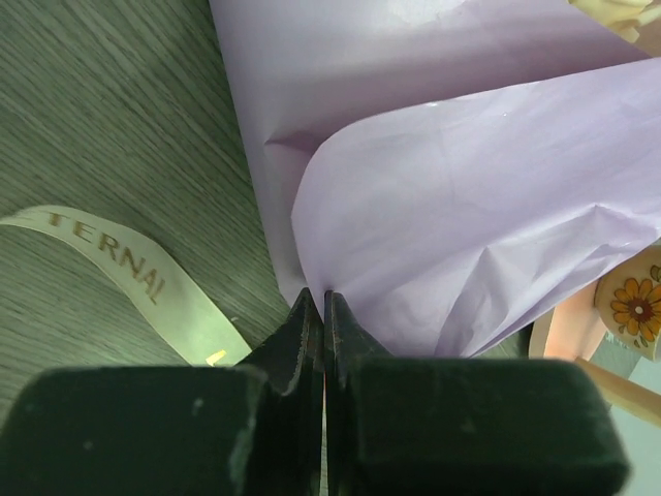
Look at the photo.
<question>As the frame is displayed, does the paper at (458, 216) sit down or up from the flowered cup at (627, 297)?</question>
<answer>up</answer>
<question>Tell me: is the flowered cup closer to or farther from the camera than the paper at (458, 216)?</question>
<answer>farther</answer>
<question>Would moving the gripper left take it toward the flowered cup? True or false?</question>
<answer>false</answer>
<question>Does a move to the right take the gripper away from the paper at (458, 216)? True or false?</question>
<answer>false</answer>
